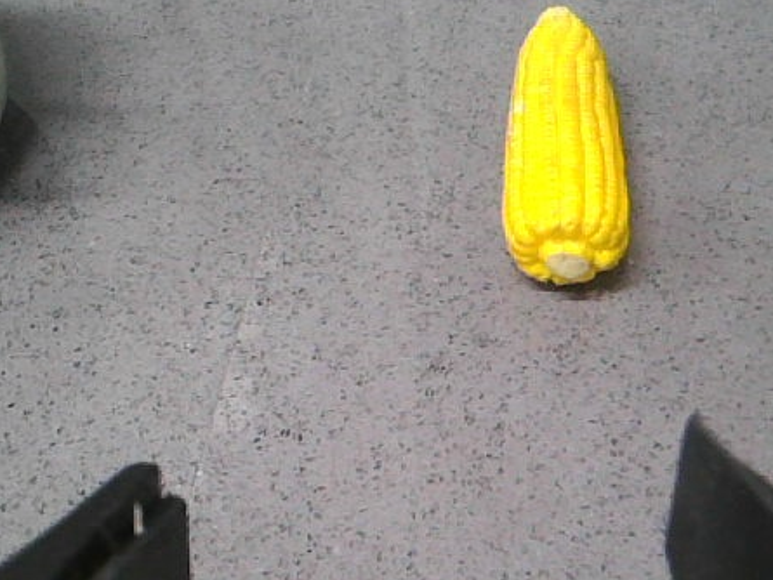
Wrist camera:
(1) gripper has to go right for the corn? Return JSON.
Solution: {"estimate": true}
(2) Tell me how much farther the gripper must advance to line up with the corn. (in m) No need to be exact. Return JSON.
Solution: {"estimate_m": 0.22}
